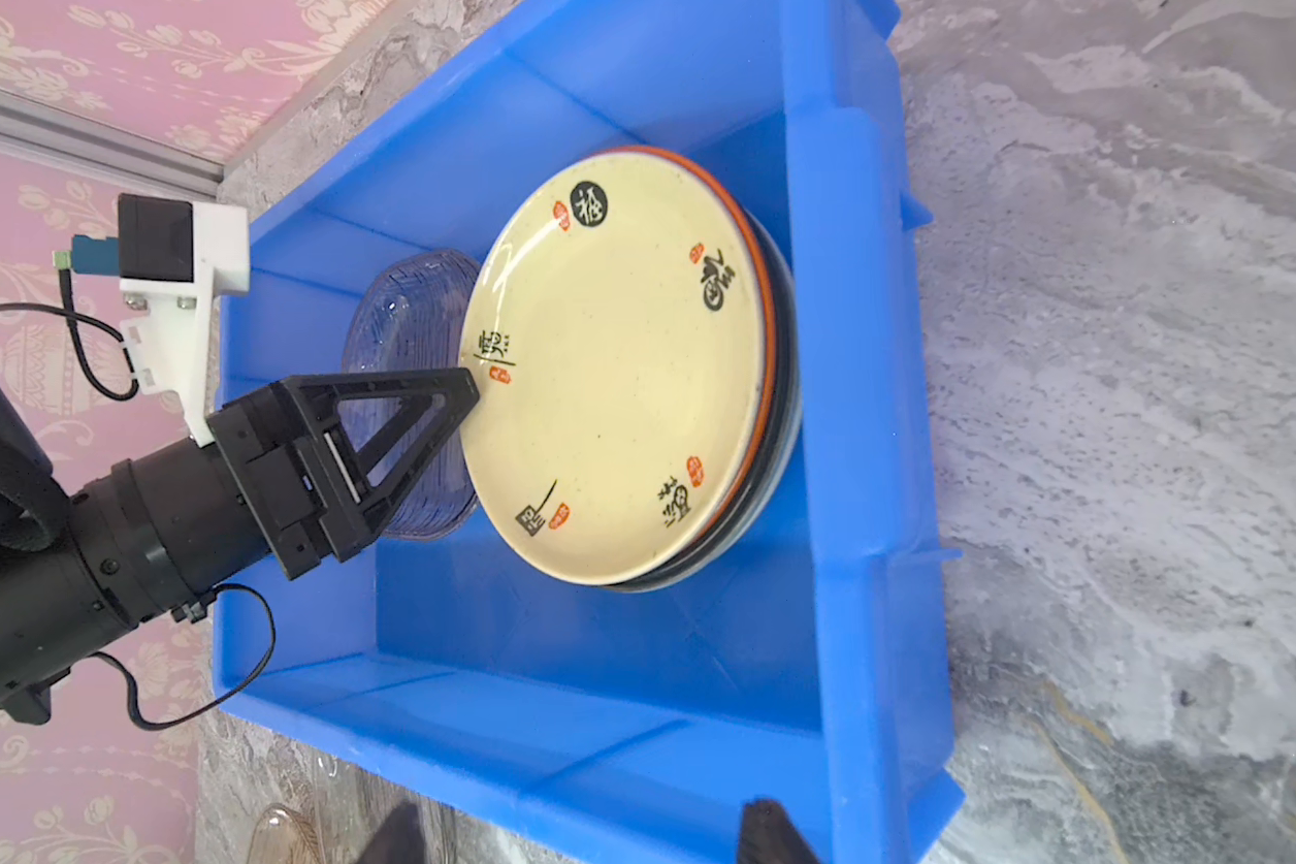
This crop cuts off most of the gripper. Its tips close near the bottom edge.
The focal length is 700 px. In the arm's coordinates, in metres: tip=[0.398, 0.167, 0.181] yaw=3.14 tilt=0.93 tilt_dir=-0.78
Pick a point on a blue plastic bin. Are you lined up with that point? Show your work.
Blue plastic bin: pixel (596, 715)
Where the gripper would land, going straight down: (929, 695)
Offset right in the picture ≈ -0.126 m
Offset up in the picture ≈ -0.024 m
Picture right, in the arm's axes = (cos(yaw), sin(yaw)) = (cos(3.14), sin(3.14)) = (-1.000, 0.002)
Picture up, in the arm's axes = (-sin(yaw), cos(yaw)) = (-0.002, -1.000)
Move = offset right × picture right + offset up × picture up = -0.126 × (-1.000, 0.002) + (-0.024) × (-0.002, -1.000) = (0.126, 0.024) m
Target = tip + move = (0.398, 0.167) + (0.126, 0.024) = (0.524, 0.191) m
Length of the move = √(0.126² + 0.024²) = 0.128 m
Lined up (within 0.02 m)? 0.128 ≥ 0.02, so no
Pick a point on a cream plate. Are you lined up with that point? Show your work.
Cream plate: pixel (617, 324)
Where the gripper would land, going straight down: (929, 695)
Offset right in the picture ≈ -0.102 m
Offset up in the picture ≈ 0.120 m
Picture right, in the arm's axes = (cos(yaw), sin(yaw)) = (cos(3.14), sin(3.14)) = (-1.000, 0.002)
Picture up, in the arm's axes = (-sin(yaw), cos(yaw)) = (-0.002, -1.000)
Move = offset right × picture right + offset up × picture up = -0.102 × (-1.000, 0.002) + 0.120 × (-0.002, -1.000) = (0.102, -0.120) m
Target = tip + move = (0.398, 0.167) + (0.102, -0.120) = (0.500, 0.047) m
Length of the move = √(0.102² + (-0.120)²) = 0.157 m
Lined up (within 0.02 m)? 0.157 ≥ 0.02, so no
